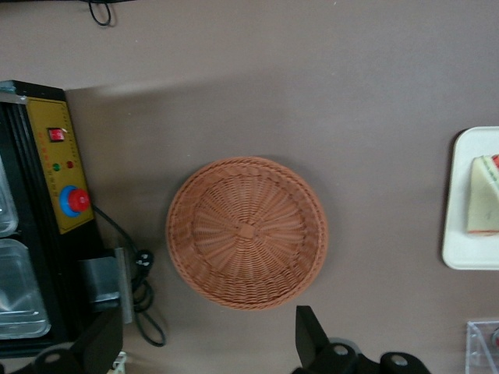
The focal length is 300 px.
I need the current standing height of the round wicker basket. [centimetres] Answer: 5.5 centimetres.
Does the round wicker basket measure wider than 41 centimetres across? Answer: No.
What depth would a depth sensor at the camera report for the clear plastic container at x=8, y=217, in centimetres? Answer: 47.5 centimetres.
